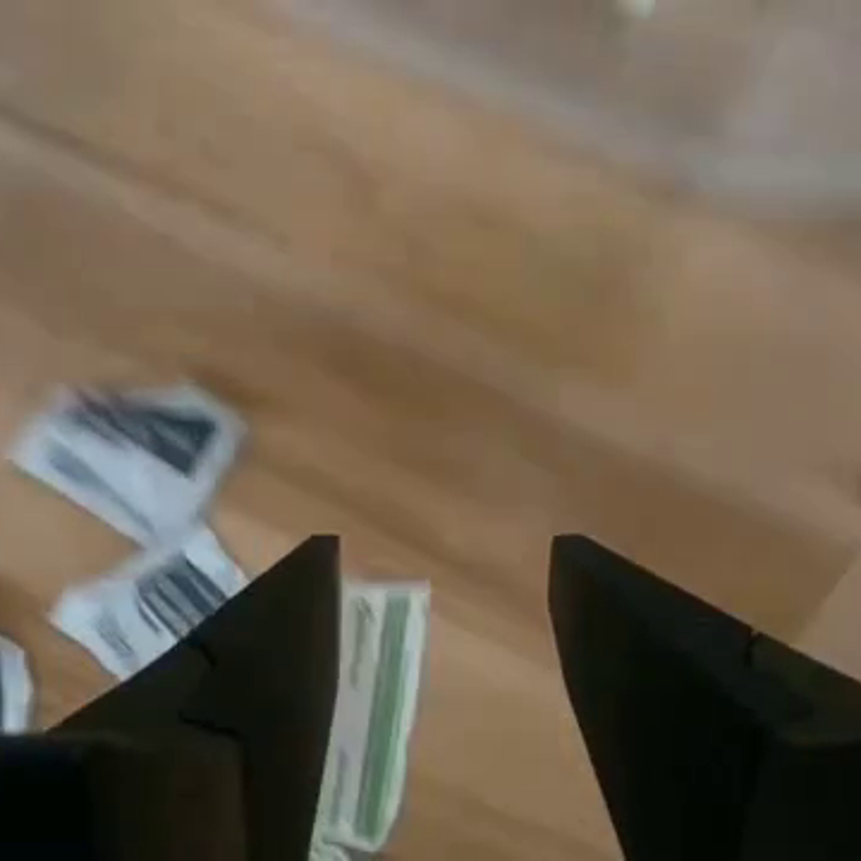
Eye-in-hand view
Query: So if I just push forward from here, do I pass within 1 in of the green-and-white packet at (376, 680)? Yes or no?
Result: No.
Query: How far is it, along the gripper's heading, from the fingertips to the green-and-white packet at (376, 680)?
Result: About 3 in.
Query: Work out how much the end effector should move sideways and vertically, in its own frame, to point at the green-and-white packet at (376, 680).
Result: Left: 1 in, down: 3 in.
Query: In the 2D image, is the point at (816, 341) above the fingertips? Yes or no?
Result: Yes.
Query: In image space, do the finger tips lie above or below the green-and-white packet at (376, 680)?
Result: Above.
